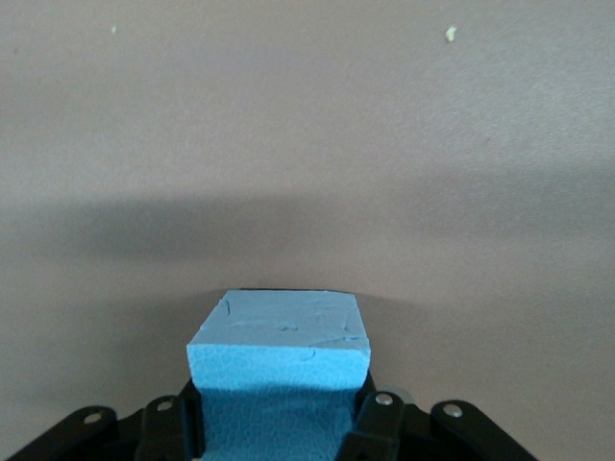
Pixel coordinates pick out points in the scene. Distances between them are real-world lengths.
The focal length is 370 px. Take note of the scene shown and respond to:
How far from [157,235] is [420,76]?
137 mm

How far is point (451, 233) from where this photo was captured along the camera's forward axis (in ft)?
0.535

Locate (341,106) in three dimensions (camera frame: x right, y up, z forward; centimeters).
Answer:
(1.4, 5.4, 15.9)

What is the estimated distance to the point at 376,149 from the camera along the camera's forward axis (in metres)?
0.161

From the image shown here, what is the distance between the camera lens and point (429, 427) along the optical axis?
108mm

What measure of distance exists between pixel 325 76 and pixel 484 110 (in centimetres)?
6.8

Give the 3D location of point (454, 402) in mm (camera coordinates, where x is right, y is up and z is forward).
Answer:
(43, -52, 111)

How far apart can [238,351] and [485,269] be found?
0.112 meters

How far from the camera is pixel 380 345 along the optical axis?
0.174m

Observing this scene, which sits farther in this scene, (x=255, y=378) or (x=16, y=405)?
(x=16, y=405)

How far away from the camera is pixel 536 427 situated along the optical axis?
0.174 meters

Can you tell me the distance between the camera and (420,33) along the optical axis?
15.1 centimetres

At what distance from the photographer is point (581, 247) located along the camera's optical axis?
159 mm

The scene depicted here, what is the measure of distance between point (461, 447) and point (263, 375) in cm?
6.1

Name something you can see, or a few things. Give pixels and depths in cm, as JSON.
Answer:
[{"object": "blue block", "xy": [279, 361], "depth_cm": 12.0}]

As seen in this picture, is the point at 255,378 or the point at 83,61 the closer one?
the point at 255,378

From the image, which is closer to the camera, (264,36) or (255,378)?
(255,378)

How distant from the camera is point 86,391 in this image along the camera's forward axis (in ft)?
0.633
